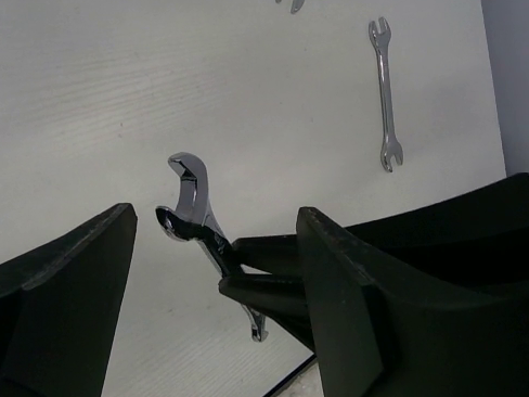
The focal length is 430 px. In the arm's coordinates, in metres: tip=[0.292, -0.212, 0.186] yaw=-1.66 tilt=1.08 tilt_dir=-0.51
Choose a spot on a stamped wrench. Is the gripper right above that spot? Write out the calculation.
Stamped wrench: pixel (191, 221)
Spot straight below the gripper: (205, 213)
Offset right in the picture ≈ -0.007 m
Offset up in the picture ≈ -0.003 m
Picture right, in the arm's axes = (cos(yaw), sin(yaw)) = (cos(-1.66), sin(-1.66)) = (-0.089, -0.996)
Picture up, in the arm's axes = (-sin(yaw), cos(yaw)) = (0.996, -0.089)
Move = offset right * picture right + offset up * picture up = -0.007 * (-0.089, -0.996) + (-0.003) * (0.996, -0.089) = (-0.002, 0.007) m
Goal = tip + move = (0.292, -0.212) + (-0.002, 0.007) = (0.290, -0.205) m
Distance to move = sqrt((-0.002)^2 + 0.007^2) = 0.007 m
Lined up (within 0.02 m)? 0.007 < 0.02, so yes
